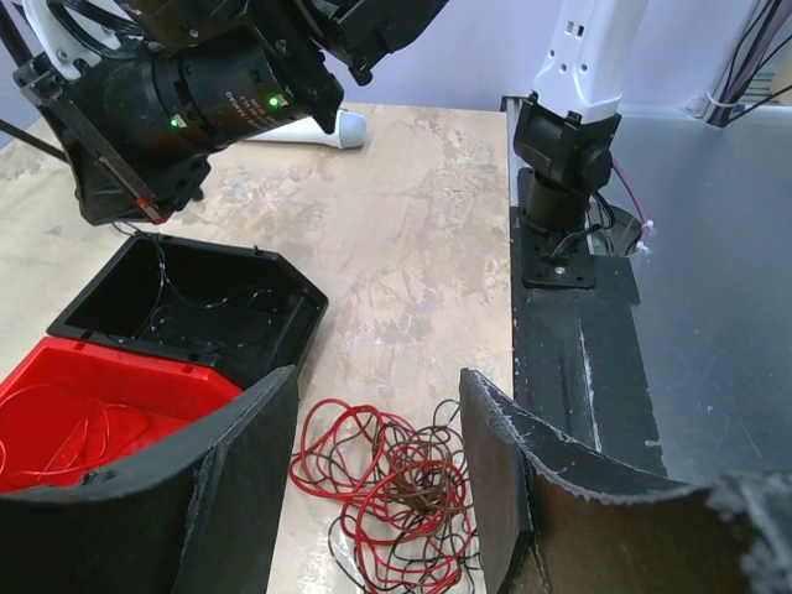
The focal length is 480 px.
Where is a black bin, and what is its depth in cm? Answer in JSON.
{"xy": [238, 312], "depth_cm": 47.0}
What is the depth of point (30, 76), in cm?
24.0
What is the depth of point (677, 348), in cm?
43.2
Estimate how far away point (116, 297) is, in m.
0.414
